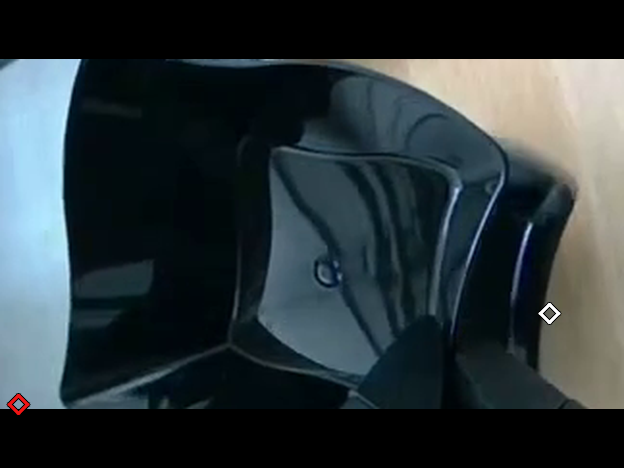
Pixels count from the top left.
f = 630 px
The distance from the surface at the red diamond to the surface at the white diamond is 2.382 metres.
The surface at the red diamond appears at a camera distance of 2.311 metres.
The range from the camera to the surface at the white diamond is 0.292 metres.
